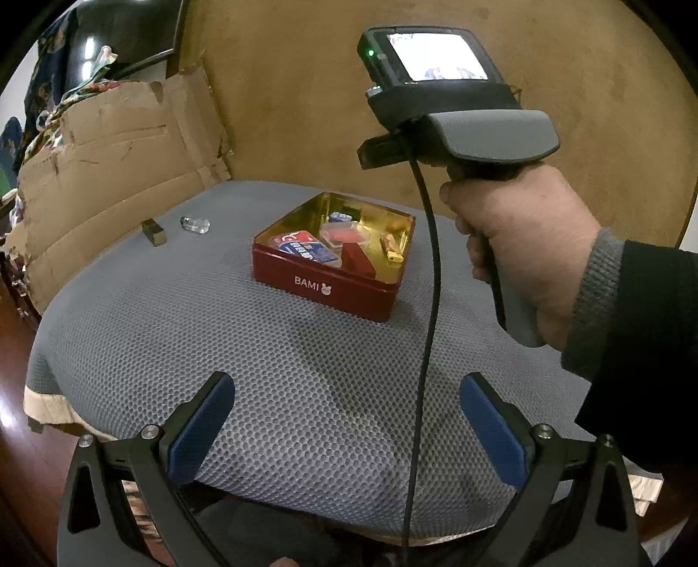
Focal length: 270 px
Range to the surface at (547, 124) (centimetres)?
9

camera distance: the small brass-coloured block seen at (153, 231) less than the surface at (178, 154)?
Yes

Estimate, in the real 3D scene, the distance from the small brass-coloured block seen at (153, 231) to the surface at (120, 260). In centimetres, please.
7

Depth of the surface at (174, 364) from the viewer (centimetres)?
21

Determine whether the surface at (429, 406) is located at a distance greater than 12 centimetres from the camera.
Yes

